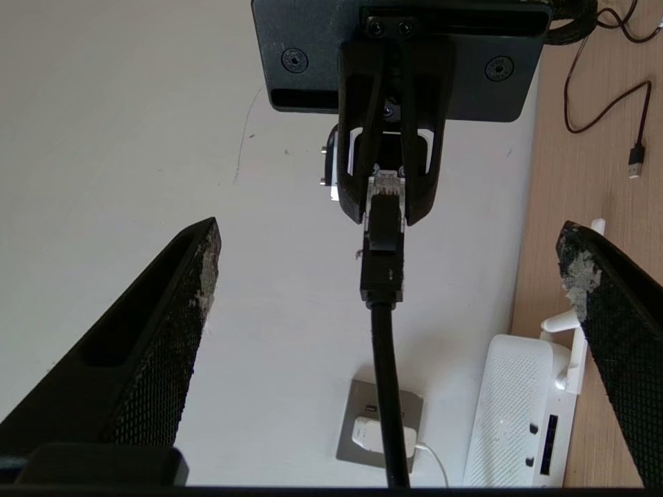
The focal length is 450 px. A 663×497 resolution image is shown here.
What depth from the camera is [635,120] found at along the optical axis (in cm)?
44.5

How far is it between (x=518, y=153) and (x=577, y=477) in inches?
16.73

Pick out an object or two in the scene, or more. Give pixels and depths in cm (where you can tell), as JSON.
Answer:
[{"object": "white router", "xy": [516, 415], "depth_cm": 45.4}, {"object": "cable", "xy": [387, 358]}]

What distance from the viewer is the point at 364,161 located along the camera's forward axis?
0.137 metres

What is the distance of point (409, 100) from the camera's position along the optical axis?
144mm

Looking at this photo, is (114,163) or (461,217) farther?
(461,217)

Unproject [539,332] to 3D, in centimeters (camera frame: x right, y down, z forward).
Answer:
(24.1, 9.7, 50.7)

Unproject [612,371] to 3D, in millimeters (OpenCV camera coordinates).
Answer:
(49, 21, 75)

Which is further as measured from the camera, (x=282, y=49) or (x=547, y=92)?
(x=547, y=92)

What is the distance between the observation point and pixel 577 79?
0.570m

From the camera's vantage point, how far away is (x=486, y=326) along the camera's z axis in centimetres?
56.9

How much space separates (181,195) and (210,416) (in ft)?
0.845

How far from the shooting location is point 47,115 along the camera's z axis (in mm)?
542

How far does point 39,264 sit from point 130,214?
10.7cm

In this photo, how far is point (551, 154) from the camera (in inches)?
23.06

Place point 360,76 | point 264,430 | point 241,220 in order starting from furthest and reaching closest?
point 241,220 → point 264,430 → point 360,76

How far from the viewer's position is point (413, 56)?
5.94 inches

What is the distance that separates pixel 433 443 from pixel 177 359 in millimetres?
518
